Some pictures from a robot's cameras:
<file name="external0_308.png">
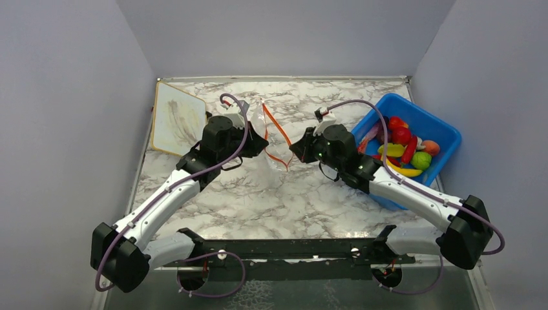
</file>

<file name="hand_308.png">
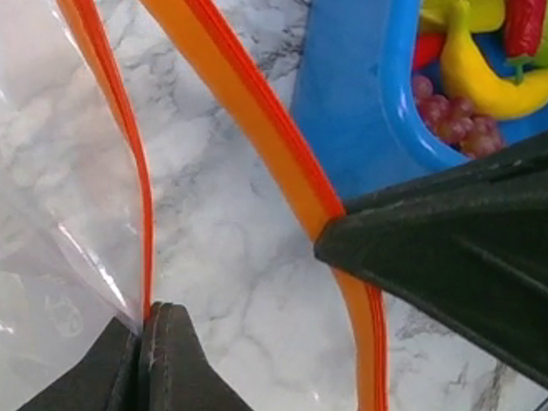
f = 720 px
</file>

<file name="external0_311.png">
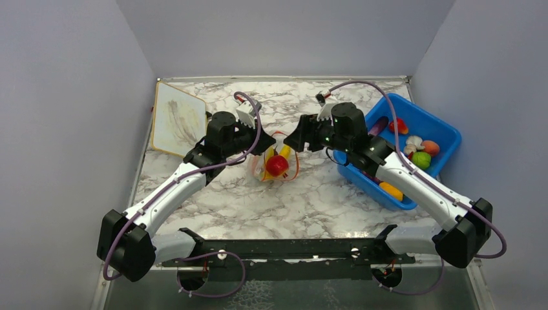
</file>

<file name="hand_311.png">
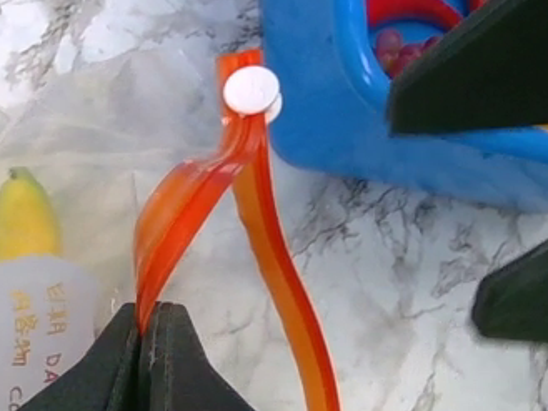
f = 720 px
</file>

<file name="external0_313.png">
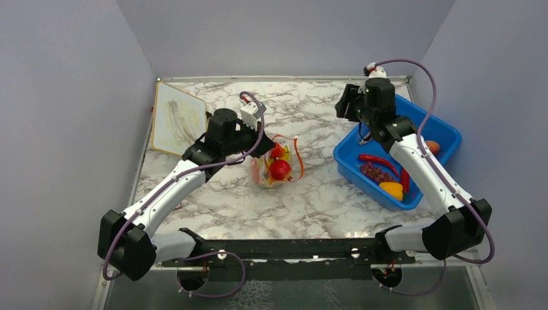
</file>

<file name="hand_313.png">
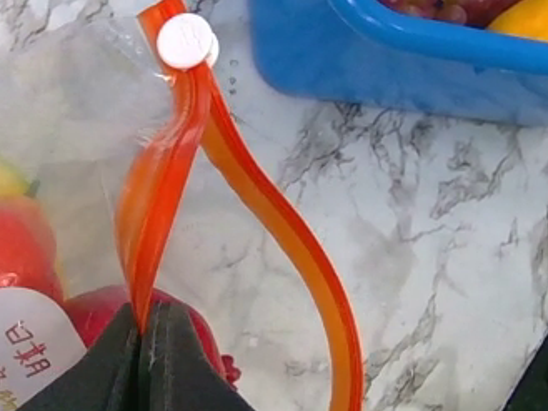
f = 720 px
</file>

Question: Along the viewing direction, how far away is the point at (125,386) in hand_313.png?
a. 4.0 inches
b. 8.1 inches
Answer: a.

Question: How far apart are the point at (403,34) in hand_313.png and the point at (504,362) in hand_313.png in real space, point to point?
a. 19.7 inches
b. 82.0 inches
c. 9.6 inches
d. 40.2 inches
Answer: c.

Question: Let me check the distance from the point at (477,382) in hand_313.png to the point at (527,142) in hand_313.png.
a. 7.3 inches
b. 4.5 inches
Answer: a.

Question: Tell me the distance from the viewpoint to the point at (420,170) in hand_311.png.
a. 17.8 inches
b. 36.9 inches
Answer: a.

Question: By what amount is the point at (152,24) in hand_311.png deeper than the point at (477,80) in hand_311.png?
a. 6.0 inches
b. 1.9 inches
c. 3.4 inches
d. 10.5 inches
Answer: d.

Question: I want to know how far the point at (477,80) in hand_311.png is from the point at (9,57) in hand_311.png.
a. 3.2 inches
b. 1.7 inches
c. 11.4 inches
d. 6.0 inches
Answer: c.

